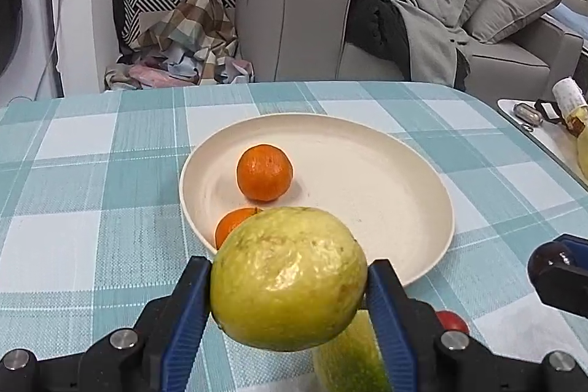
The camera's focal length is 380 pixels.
[request] If a function returns true when its first argument is nearer the camera, does `check(the yellow-green fruit near (348,367), the big green-yellow fruit near (290,275))` return true?
[reply] no
[request] Which fits the blank to make this true, closer to or farther from: 'the big green-yellow fruit near (290,275) is ___ the camera than the yellow-green fruit near (348,367)'?
[reply] closer to
